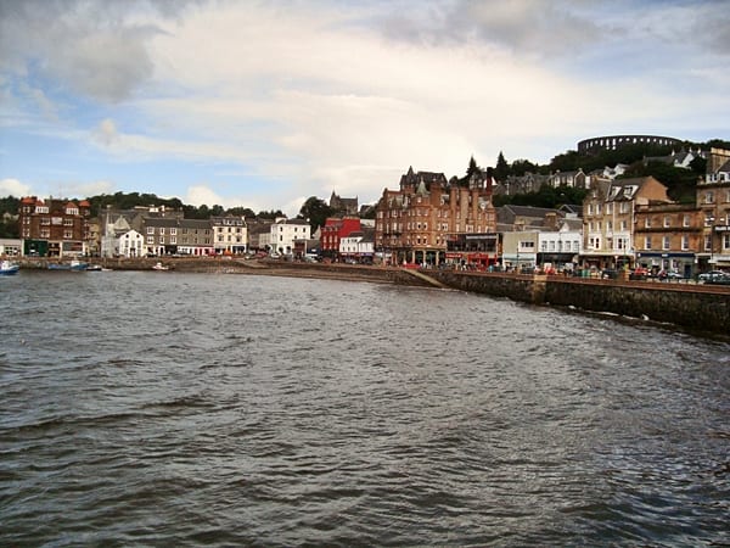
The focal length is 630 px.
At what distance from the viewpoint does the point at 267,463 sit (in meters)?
12.5

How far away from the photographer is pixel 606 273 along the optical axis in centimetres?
5009

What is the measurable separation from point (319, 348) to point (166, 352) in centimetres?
615

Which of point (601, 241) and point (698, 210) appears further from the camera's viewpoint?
point (601, 241)

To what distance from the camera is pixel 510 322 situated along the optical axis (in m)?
37.9

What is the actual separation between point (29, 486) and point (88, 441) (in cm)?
242

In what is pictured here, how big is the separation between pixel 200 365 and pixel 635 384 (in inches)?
578

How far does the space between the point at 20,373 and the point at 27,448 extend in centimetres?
804

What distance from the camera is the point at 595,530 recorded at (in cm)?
1008

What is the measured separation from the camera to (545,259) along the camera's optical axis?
7462 cm

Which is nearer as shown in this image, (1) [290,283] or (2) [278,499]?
(2) [278,499]

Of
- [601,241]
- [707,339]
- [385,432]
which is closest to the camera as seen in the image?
[385,432]

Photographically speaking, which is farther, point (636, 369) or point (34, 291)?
point (34, 291)

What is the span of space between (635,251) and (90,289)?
175 ft

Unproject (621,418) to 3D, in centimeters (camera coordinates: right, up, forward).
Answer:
(669, -377, 1636)

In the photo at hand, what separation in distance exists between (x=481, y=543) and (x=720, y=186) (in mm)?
53159

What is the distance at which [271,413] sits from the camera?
52.4 feet

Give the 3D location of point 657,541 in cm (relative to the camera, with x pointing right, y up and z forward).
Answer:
(457, -417, 977)

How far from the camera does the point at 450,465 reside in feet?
41.3

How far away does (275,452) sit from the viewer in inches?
517

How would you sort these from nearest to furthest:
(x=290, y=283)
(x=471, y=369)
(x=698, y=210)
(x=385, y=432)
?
(x=385, y=432) < (x=471, y=369) < (x=698, y=210) < (x=290, y=283)

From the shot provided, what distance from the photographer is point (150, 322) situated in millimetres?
34500

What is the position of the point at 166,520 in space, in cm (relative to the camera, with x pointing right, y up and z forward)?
(-318, -393, 1000)
